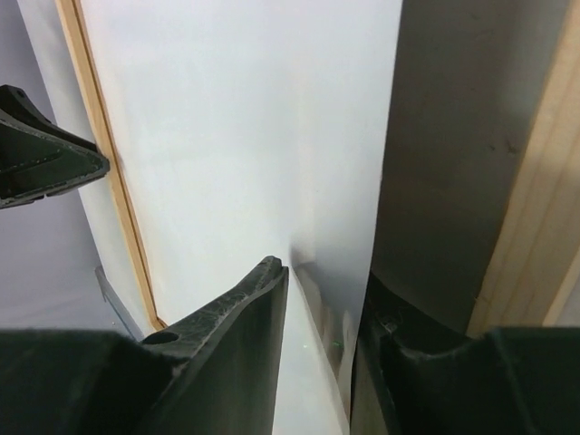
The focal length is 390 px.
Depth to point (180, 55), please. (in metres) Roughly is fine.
around 0.19 m
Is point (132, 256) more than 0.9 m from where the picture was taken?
no
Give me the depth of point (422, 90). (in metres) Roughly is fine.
around 0.10 m
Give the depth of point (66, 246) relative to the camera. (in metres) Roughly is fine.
around 0.70 m
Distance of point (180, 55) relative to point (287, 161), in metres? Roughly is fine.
around 0.09 m
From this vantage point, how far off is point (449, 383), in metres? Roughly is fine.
around 0.04 m
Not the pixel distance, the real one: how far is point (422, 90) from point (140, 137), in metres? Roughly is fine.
around 0.22 m
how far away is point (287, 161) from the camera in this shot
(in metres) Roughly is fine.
around 0.14 m
